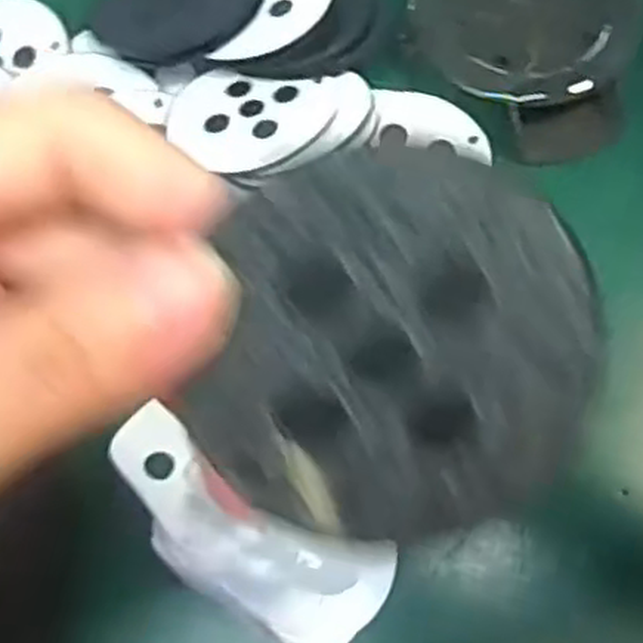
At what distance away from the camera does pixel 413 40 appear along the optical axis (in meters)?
0.334

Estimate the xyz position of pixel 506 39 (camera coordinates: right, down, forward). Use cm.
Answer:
(7.3, -11.0, 33.1)

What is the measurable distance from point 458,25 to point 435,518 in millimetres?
254

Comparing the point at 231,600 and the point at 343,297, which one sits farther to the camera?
the point at 231,600

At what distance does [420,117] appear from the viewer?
328mm

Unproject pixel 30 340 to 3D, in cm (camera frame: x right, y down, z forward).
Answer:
(-3.6, 0.2, 10.8)

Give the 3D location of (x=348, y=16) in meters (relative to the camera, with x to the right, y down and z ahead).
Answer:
(0.011, -0.116, 0.328)

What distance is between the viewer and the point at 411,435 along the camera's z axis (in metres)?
0.126

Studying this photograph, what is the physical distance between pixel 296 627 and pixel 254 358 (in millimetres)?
175

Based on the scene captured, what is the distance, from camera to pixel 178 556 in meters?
0.278

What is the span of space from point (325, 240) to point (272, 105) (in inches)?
8.28

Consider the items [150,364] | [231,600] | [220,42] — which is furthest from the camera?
[220,42]

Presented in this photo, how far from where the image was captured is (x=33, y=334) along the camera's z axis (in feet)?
0.357

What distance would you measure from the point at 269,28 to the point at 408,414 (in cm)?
23.9

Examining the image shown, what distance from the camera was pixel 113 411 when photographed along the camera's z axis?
118mm

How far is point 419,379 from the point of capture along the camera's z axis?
123 millimetres

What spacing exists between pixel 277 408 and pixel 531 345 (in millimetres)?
39

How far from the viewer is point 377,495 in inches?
5.06

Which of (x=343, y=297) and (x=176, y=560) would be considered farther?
(x=176, y=560)

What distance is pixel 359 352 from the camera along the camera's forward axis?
4.83 inches

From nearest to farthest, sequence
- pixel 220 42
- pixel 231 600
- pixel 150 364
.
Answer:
pixel 150 364
pixel 231 600
pixel 220 42

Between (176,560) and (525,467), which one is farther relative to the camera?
(176,560)
